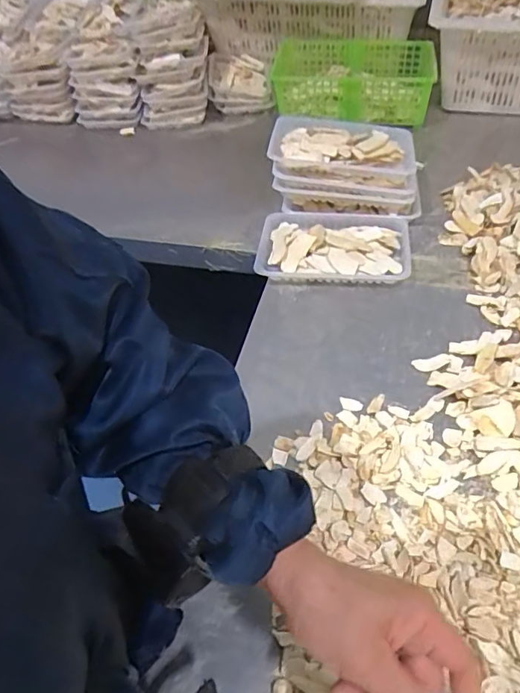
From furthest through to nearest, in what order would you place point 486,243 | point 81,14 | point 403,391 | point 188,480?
point 81,14 > point 486,243 > point 403,391 > point 188,480

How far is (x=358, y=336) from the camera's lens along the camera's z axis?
69.6 cm

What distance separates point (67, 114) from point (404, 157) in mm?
704

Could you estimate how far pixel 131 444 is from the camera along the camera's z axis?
0.320 metres

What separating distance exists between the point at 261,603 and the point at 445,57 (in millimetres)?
997

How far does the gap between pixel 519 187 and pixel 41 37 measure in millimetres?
995

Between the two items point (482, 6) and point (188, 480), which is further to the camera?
point (482, 6)

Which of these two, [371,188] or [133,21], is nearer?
[371,188]

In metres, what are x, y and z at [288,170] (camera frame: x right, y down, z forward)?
(0.047, -0.268, 0.793)

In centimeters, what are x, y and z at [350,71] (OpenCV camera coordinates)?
(19.4, -57.5, 108.4)

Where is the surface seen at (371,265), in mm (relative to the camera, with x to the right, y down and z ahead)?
(170, -121, 758)

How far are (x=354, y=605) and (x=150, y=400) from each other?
17.0 cm

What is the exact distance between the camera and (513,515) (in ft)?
1.641

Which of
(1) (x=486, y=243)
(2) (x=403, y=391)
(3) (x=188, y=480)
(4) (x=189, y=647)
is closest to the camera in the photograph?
(3) (x=188, y=480)

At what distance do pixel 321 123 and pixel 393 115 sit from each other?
256 millimetres

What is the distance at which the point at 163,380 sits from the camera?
32.6cm

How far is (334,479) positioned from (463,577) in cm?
16.1

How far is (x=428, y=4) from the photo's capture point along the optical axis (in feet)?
3.438

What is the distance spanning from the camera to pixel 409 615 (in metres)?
0.266

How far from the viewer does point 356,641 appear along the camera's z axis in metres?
0.254

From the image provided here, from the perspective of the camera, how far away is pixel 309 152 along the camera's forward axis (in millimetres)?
786

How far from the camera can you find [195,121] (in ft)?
3.566

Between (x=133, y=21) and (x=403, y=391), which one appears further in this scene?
(x=133, y=21)
